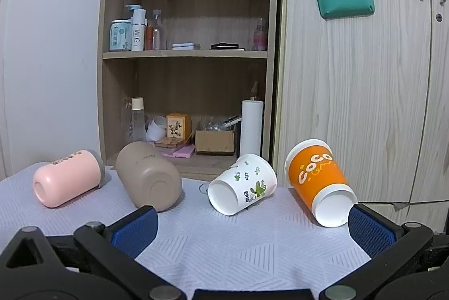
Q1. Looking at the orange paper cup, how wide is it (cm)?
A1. 6.6

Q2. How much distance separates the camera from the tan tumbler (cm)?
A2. 35.3

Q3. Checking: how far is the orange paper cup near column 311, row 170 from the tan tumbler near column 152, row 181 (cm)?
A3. 21.1

